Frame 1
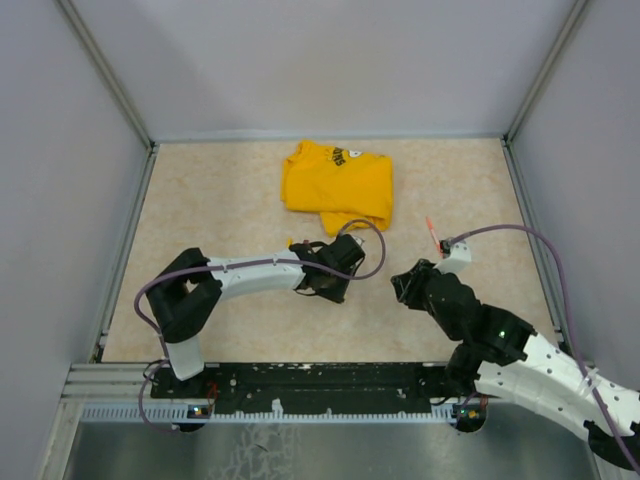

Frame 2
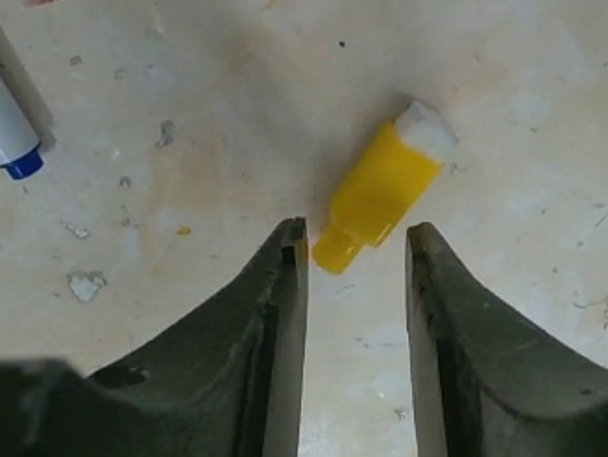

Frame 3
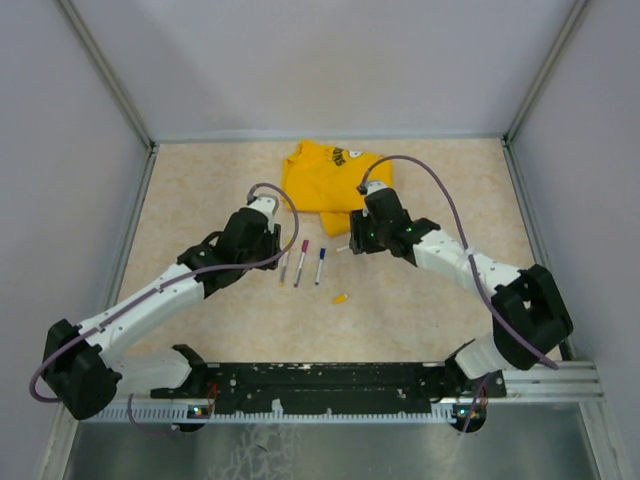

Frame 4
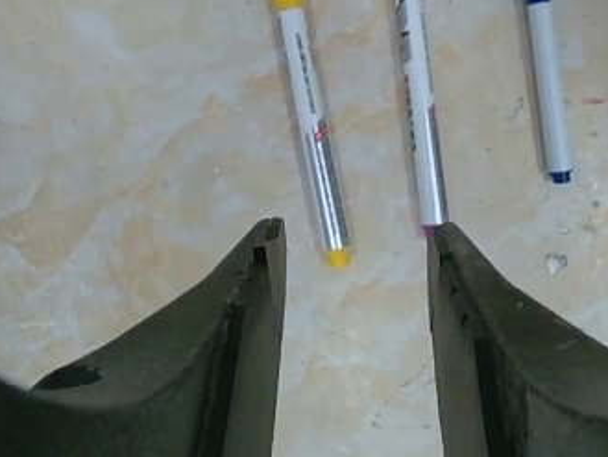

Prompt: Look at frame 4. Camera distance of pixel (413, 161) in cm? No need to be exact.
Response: 28cm

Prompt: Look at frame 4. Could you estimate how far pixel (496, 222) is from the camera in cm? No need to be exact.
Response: 29cm

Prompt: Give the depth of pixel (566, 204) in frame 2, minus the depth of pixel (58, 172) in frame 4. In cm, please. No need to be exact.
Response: -11cm

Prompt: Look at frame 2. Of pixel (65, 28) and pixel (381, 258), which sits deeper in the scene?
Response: Pixel (381, 258)

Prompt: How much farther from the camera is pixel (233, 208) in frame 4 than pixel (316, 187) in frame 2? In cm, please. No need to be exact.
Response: 12cm

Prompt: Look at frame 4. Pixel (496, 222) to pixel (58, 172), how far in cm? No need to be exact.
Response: 17cm

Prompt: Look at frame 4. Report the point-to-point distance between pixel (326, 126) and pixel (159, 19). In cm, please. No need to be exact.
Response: 8cm

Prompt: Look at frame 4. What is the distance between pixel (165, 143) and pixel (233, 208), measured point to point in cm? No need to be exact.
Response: 4cm

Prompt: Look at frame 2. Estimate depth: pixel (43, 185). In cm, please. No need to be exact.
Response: 16cm

